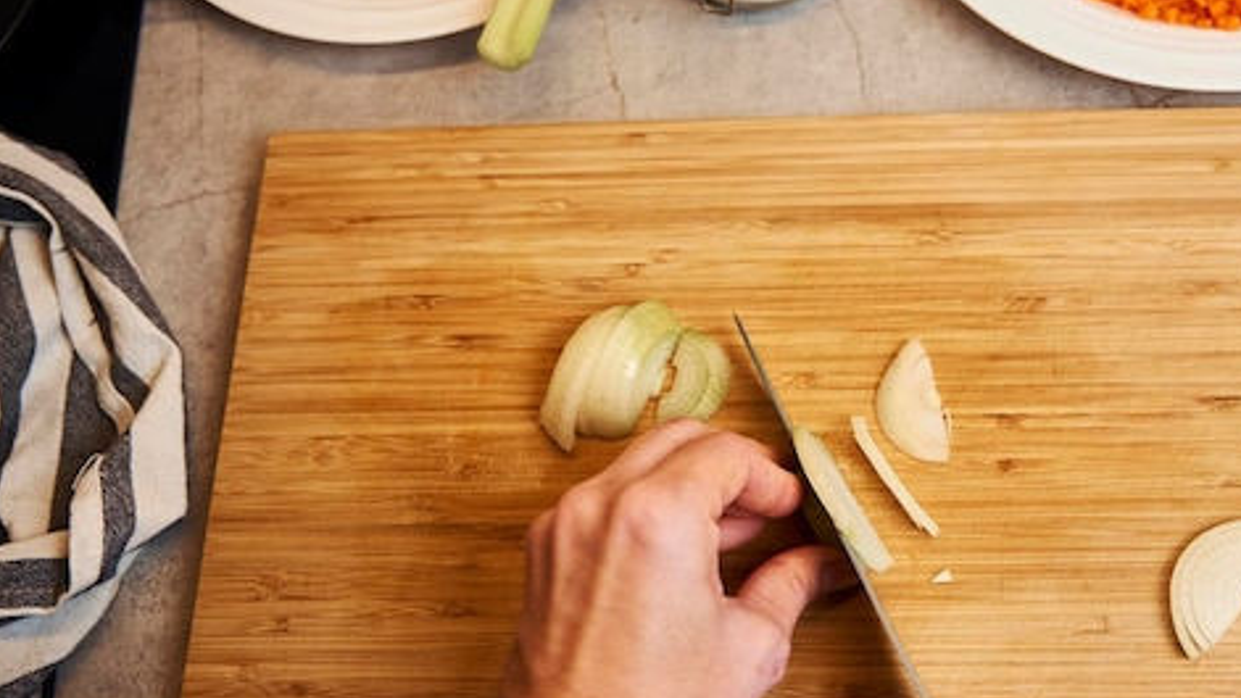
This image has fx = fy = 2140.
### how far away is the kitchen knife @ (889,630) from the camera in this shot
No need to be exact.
Roughly 74 cm.

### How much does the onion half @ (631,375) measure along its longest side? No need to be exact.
My estimate is 7 cm.

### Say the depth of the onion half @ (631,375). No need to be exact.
That's 78 cm.

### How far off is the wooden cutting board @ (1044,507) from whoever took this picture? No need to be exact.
Roughly 78 cm from the viewpoint.

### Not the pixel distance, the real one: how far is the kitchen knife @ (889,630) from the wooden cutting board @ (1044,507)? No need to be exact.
They're about 8 cm apart.

